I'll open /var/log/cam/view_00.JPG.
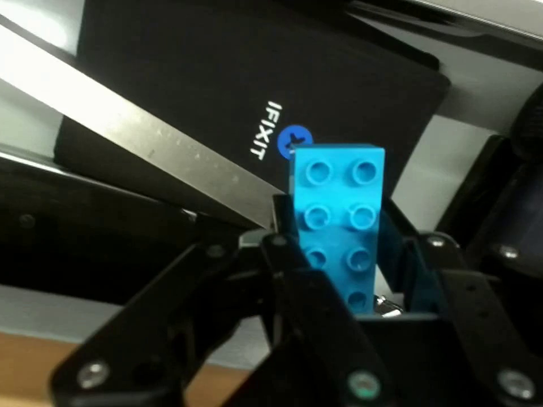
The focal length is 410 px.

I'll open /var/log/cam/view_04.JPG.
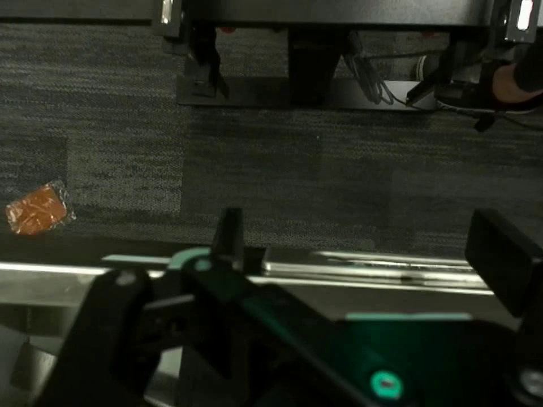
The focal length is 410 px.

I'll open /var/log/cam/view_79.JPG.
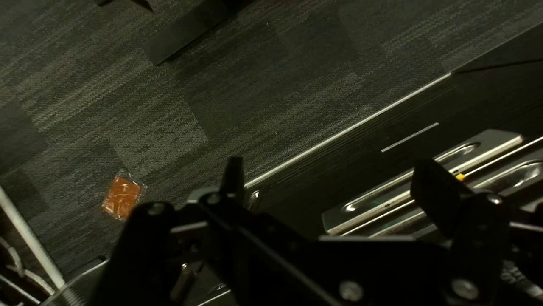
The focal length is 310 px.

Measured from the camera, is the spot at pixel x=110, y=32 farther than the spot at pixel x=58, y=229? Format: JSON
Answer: {"value": false}
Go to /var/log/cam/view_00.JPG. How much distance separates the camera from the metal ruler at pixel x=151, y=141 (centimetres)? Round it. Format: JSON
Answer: {"value_cm": 25}
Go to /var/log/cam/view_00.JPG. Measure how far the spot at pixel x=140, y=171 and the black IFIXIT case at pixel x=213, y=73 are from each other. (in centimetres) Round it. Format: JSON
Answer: {"value_cm": 8}
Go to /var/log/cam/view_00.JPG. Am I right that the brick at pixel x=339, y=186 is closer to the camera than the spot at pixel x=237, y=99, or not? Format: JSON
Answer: {"value": true}
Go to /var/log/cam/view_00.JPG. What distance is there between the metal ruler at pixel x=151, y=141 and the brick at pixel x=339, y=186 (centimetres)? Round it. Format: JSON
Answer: {"value_cm": 14}
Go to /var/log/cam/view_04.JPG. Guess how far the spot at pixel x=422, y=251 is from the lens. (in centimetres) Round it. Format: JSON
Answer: {"value_cm": 102}
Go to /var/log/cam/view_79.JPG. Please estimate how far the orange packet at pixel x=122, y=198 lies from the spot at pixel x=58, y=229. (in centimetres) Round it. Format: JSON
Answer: {"value_cm": 29}
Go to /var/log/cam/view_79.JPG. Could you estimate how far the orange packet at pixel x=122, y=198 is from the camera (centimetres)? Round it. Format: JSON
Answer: {"value_cm": 107}
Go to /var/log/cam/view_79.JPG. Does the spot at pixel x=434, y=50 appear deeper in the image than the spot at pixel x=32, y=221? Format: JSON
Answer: {"value": false}
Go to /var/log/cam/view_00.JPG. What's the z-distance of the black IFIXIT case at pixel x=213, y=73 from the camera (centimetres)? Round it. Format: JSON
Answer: {"value_cm": 24}
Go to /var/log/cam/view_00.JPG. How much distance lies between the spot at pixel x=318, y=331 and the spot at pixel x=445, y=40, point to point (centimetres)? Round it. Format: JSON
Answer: {"value_cm": 25}
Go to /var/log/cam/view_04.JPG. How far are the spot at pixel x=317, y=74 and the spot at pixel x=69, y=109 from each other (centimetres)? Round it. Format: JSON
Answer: {"value_cm": 71}
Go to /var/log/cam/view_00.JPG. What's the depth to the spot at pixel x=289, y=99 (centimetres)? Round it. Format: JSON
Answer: {"value_cm": 25}
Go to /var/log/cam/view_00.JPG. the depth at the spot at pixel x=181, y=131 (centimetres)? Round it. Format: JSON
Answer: {"value_cm": 25}
